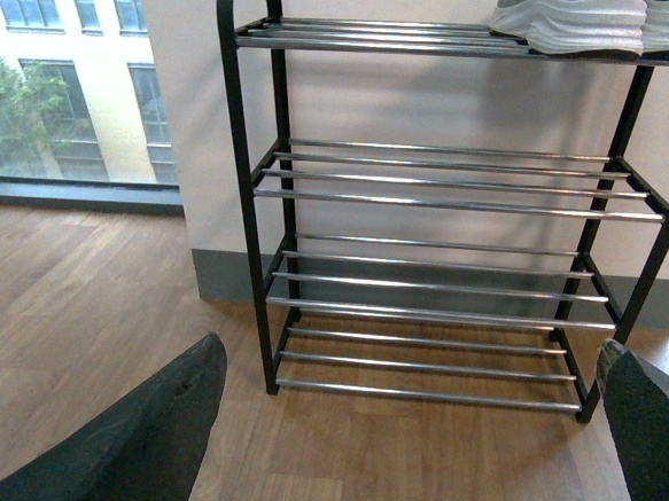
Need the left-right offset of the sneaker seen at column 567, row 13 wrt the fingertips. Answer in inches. right by 6.0 in
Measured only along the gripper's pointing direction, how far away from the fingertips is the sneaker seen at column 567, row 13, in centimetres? approximately 33.5 cm
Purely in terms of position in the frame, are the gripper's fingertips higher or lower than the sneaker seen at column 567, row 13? lower
